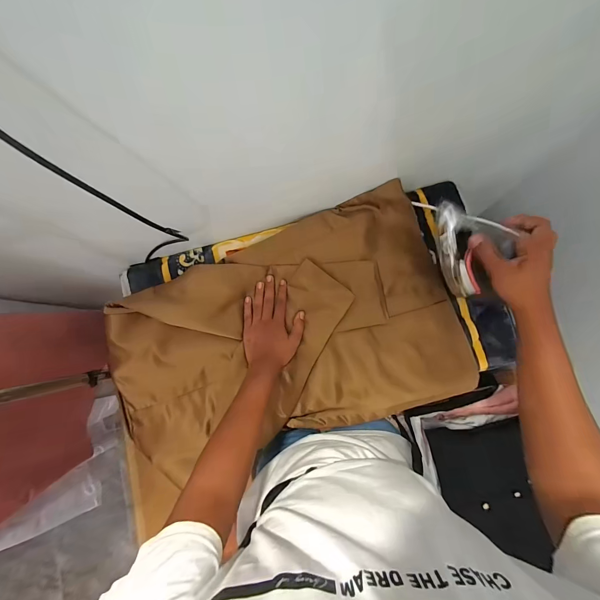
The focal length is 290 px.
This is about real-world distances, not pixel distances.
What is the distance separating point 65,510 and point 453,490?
107.3 cm

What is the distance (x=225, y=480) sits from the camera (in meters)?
0.373

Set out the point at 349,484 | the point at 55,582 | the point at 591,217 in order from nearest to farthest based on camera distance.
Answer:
the point at 349,484 < the point at 591,217 < the point at 55,582

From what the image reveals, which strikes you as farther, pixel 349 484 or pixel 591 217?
pixel 591 217

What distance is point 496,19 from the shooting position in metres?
0.617

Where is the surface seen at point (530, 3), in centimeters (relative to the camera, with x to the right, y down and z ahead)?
(44.6, -57.3, 55.9)

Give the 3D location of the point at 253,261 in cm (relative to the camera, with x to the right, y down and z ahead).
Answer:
(-10.3, -8.5, 63.9)

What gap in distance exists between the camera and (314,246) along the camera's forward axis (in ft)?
2.084

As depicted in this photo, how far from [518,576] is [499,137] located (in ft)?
2.598

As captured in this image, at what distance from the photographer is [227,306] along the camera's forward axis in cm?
62.6

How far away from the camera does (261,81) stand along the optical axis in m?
0.473

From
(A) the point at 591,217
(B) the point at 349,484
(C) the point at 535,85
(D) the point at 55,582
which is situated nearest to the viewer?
(B) the point at 349,484

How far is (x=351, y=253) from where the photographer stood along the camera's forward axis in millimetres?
636

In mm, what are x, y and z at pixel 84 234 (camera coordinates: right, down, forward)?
(-473, -144, 634)

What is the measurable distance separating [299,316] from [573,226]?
55.1 cm

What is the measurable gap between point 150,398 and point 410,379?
54.4 cm

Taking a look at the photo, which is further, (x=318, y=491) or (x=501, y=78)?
(x=501, y=78)

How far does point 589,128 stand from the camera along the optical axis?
0.506 m

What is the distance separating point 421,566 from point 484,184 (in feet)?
2.615

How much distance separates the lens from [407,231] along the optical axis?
61.6 cm

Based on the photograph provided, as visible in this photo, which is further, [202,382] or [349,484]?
[202,382]

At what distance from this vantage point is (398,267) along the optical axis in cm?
62.9

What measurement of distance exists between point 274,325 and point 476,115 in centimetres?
69.9
